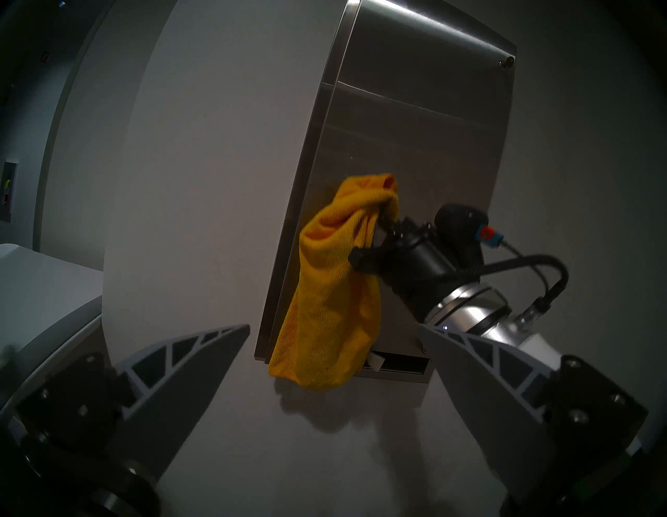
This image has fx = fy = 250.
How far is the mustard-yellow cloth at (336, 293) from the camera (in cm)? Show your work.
Real span ≈ 27.9 cm
Endpoints: (314, 389), (364, 176)
Span in pixels = √((364 - 314)² + (389 - 176)²) = 219 px
Distance from the camera = focal length × real span / span in pixels = 250 × 27.9 / 219 = 31.8 cm
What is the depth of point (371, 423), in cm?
50.0
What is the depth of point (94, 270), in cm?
53.0
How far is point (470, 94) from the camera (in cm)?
36.6
